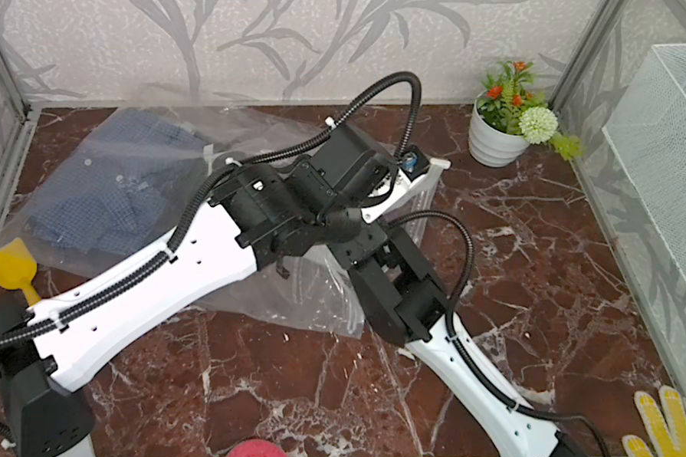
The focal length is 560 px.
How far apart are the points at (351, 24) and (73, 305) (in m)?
0.848
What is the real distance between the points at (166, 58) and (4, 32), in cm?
32.0
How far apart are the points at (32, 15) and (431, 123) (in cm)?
83.7
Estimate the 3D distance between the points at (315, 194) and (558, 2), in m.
0.840
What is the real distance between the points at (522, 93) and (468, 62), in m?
0.179
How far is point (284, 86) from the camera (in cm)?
123.6
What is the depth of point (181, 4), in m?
1.083
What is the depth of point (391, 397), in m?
0.844
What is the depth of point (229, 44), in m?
1.155
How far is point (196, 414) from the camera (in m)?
0.830
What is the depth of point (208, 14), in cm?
110.3
